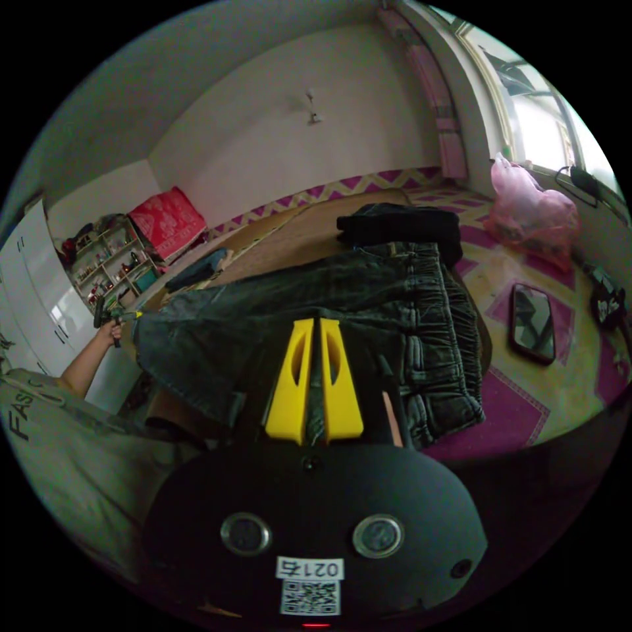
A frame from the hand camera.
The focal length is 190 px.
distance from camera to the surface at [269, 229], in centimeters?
164.9 cm
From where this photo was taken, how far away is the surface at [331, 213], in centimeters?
142.4 cm
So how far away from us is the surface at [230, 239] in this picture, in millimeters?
2053 mm
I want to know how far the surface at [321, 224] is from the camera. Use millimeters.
1187 mm
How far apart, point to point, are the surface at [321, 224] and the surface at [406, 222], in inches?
29.9 in
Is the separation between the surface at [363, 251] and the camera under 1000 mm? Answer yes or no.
yes
